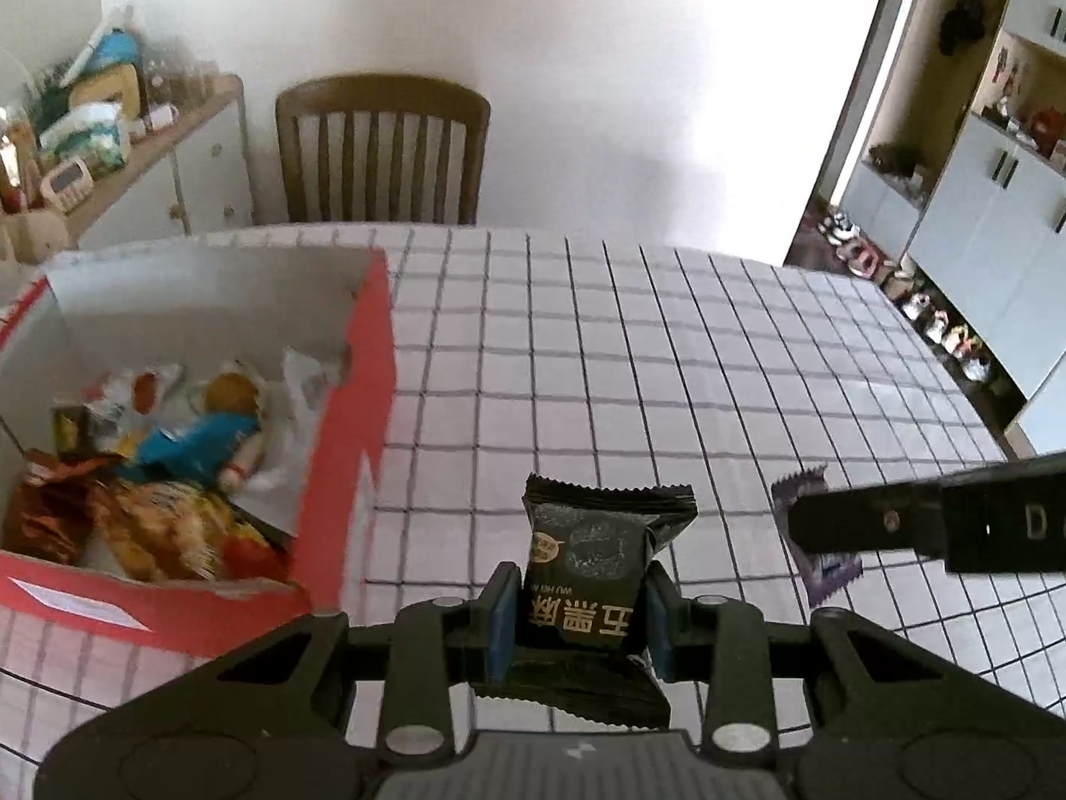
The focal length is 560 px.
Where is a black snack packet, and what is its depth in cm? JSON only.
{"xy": [594, 542], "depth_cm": 12.9}
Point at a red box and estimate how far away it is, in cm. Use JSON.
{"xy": [190, 304], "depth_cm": 29.1}
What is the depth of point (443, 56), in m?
0.843
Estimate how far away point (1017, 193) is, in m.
1.474
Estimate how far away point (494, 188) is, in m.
1.079
